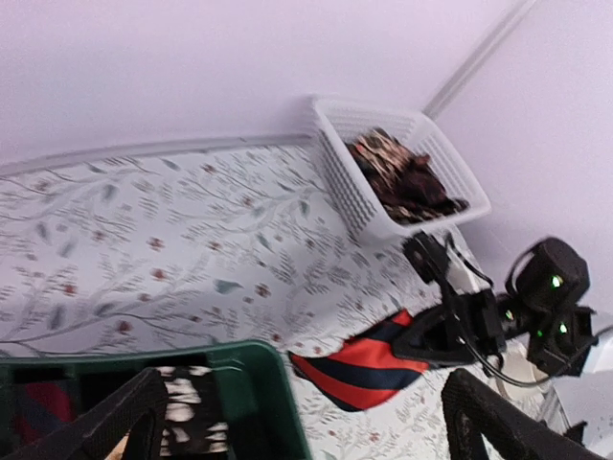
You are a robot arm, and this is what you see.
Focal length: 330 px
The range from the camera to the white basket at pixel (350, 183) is 464 millimeters.
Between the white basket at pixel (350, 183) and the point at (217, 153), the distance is 204 millimeters.
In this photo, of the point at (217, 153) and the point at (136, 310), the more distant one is the point at (217, 153).
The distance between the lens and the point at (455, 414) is 82 millimeters.
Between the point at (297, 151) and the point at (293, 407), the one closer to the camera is the point at (293, 407).
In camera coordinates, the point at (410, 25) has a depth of 447 millimeters.
